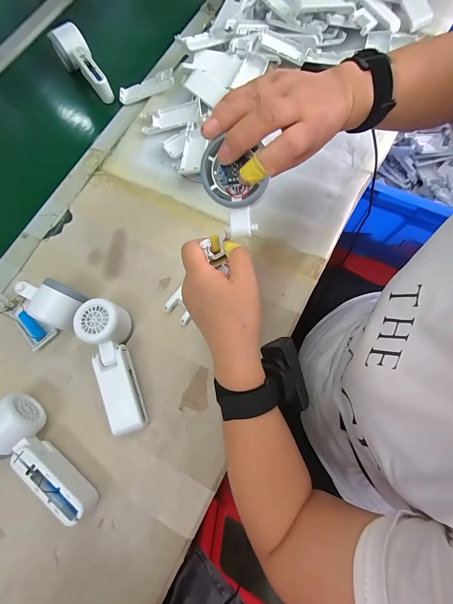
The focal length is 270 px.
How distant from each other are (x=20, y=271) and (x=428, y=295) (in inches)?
20.21

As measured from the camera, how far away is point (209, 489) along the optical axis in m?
0.319

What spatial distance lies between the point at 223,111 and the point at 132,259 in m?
0.254

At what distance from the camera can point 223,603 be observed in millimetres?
431

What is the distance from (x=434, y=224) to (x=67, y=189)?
2.068 feet

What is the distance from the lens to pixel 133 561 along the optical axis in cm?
30.1

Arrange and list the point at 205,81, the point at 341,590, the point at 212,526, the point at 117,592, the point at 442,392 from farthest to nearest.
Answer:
the point at 212,526 → the point at 205,81 → the point at 117,592 → the point at 341,590 → the point at 442,392

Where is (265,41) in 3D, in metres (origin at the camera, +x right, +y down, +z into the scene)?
(0.066, -0.441, 0.462)

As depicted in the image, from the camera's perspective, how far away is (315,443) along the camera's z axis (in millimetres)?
423

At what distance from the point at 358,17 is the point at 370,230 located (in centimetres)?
36.8

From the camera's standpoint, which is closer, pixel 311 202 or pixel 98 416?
pixel 98 416

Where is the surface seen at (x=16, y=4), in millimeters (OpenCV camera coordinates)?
(-558, -791, 727)

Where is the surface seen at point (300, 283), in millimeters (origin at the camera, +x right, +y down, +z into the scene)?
(106, -27, 392)

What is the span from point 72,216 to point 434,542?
536mm

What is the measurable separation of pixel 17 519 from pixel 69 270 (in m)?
0.316

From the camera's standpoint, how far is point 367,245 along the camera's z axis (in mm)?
639

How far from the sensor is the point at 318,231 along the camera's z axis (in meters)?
0.411

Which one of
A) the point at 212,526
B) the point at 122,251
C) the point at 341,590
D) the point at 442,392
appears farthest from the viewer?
the point at 212,526

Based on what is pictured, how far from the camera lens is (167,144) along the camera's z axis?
17.73 inches

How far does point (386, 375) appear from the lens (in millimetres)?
222

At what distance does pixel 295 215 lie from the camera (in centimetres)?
42.0

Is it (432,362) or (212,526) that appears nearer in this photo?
(432,362)
